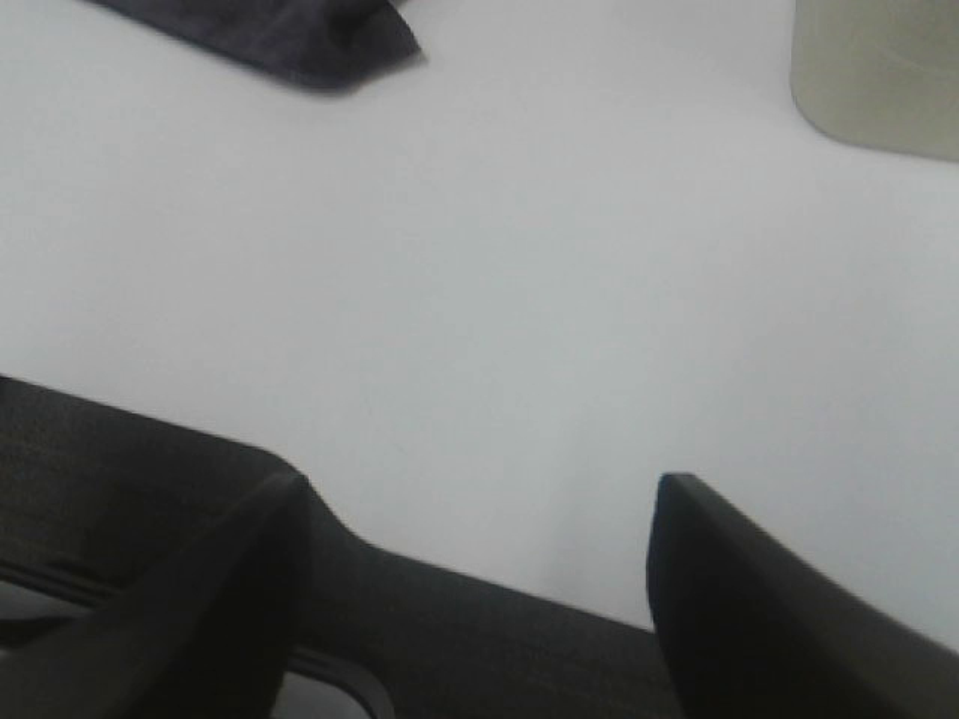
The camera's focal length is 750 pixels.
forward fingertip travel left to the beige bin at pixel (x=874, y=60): 8.0 inches.
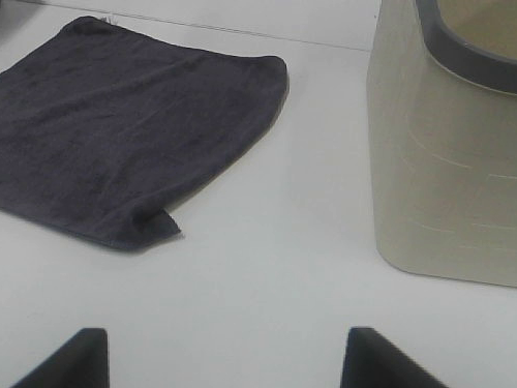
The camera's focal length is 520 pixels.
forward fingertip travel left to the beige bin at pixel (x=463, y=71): 7.8 inches.
